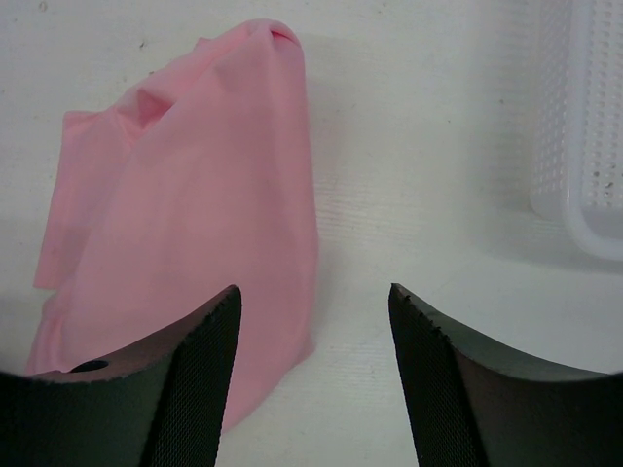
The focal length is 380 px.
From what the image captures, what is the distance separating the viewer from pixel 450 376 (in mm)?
86

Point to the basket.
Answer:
(584, 146)

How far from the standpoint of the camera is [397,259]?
353mm

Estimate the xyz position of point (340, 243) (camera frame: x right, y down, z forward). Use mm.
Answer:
(19, 4, 349)

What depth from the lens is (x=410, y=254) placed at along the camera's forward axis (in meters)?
0.354

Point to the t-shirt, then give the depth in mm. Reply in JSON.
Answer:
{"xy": [196, 195], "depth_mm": 290}

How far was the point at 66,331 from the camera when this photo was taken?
12.77 inches

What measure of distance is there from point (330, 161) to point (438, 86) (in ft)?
0.406

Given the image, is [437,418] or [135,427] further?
[437,418]

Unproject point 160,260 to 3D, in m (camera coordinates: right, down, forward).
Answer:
(-0.129, 0.017, 0.308)

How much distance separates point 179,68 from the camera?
0.286 m

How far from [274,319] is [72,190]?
8.32 inches

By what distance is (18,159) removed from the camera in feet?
1.078

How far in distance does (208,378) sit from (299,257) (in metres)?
0.187

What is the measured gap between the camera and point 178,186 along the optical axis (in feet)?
0.952

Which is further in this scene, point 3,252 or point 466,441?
point 3,252

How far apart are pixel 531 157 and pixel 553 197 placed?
0.245 ft

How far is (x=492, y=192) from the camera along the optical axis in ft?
1.175
